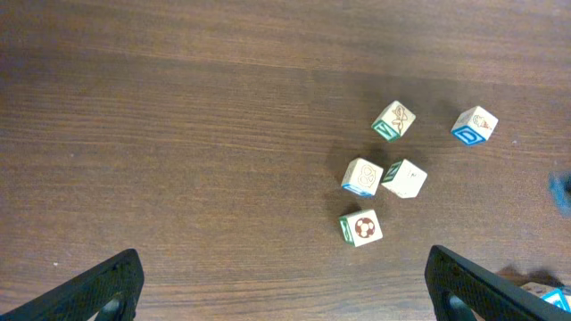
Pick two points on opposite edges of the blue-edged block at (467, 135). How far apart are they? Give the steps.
True size ≈ 2.9 cm
Edge pixels: (458, 128), (478, 143)
Size in the image = √((478 − 458)² + (143 − 128)²) = 25 px
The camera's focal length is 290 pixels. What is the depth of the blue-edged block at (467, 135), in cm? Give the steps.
Depth = focal length × true size / size in the image = 290 × 2.9 / 25 = 33.6 cm
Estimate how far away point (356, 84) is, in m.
0.36
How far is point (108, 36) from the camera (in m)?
0.33
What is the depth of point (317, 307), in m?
0.30
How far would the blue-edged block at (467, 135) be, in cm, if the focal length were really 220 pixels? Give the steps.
Depth = focal length × true size / size in the image = 220 × 2.9 / 25 = 25.5 cm
